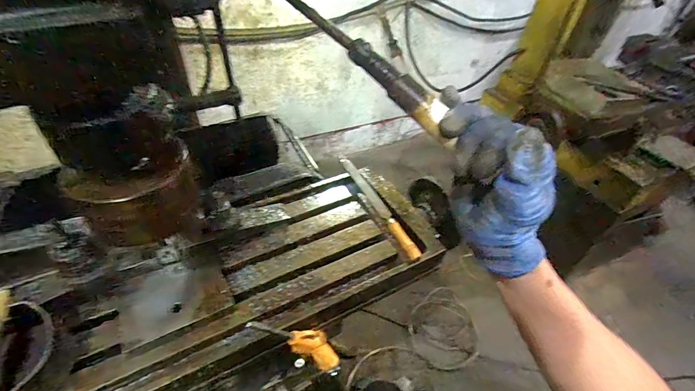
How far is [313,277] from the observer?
1.733 ft

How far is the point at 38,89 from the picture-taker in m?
0.31

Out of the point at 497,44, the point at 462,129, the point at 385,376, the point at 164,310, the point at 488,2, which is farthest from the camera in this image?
the point at 497,44

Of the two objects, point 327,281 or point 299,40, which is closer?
point 327,281

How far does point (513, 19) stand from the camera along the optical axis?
194.7 cm

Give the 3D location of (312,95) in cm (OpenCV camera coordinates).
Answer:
(-17.9, -50.6, 179.3)

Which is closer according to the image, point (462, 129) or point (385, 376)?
point (462, 129)

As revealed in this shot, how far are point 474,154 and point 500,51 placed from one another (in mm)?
2255

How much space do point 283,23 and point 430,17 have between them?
37.23 inches

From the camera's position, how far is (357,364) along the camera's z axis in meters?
1.07

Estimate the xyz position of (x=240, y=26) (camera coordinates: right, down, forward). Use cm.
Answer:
(-43.5, -69.1, 145.0)

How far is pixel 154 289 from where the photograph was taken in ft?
1.58

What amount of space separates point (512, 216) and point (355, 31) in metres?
1.72

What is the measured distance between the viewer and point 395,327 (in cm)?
138.6

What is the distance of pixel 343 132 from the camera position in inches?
79.95

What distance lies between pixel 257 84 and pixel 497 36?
55.89 inches

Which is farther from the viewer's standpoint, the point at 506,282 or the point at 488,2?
the point at 488,2

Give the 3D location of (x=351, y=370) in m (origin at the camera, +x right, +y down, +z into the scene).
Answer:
(0.013, 0.525, 1.066)

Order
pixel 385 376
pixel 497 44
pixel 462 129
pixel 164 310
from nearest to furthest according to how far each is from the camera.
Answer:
pixel 462 129 → pixel 164 310 → pixel 385 376 → pixel 497 44

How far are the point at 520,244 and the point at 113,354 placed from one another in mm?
481

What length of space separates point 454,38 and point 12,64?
7.235 ft

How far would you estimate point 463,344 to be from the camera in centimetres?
135.5

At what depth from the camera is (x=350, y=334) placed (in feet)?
4.36
